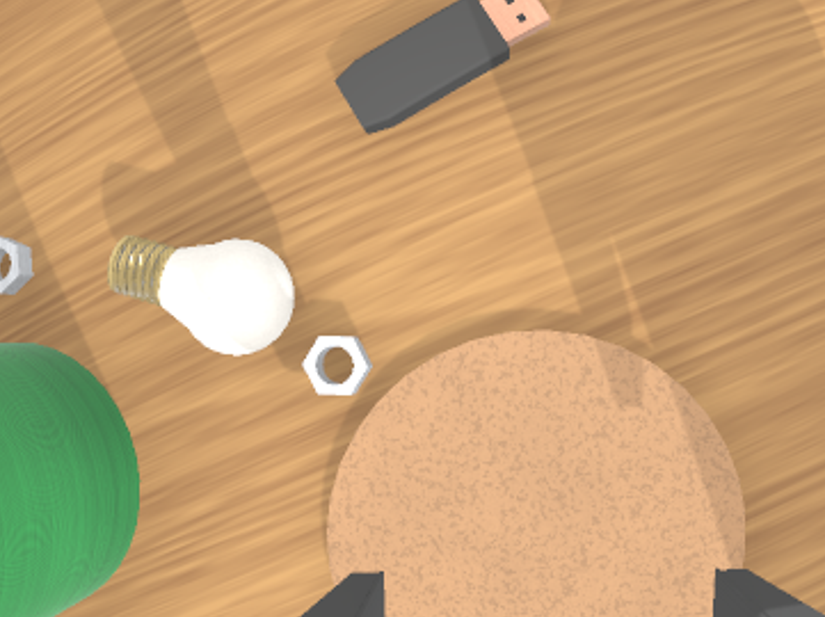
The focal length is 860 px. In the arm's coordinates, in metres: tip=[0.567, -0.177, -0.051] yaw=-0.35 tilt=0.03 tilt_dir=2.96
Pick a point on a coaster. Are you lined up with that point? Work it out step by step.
Coaster: pixel (538, 531)
Going straight down, the gripper lands at: (546, 558)
Offset right in the image ≈ -0.001 m
Offset up in the image ≈ 0.006 m
Image right, in the arm's axes = (cos(yaw), sin(yaw)) = (cos(-0.35), sin(-0.35)) = (0.939, -0.343)
Image up, in the arm's axes = (-sin(yaw), cos(yaw)) = (0.343, 0.939)
Move = offset right × image right + offset up × image up = -0.001 × (0.939, -0.343) + 0.006 × (0.343, 0.939) = (0.001, 0.006) m
New position = tip + move = (0.567, -0.177) + (0.001, 0.006) = (0.568, -0.171) m
Length of the move = √(0.001² + 0.006²) = 0.006 m
Lined up (within 0.02 m)? 0.006 < 0.02, so yes
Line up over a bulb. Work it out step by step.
Bulb: pixel (209, 289)
Going straight down, the gripper lands at: (546, 558)
Offset right in the image ≈ -0.068 m
Offset up in the image ≈ 0.059 m
Image right, in the arm's axes = (cos(yaw), sin(yaw)) = (cos(-0.35), sin(-0.35)) = (0.939, -0.343)
Image up, in the arm's axes = (-sin(yaw), cos(yaw)) = (0.343, 0.939)
Move = offset right × image right + offset up × image up = -0.068 × (0.939, -0.343) + 0.059 × (0.343, 0.939) = (-0.044, 0.079) m
New position = tip + move = (0.567, -0.177) + (-0.044, 0.079) = (0.523, -0.098) m
Length of the move = √((-0.044)² + 0.079²) = 0.090 m
Lined up to begin with (within 0.02 m)? 0.090 ≥ 0.02, so no
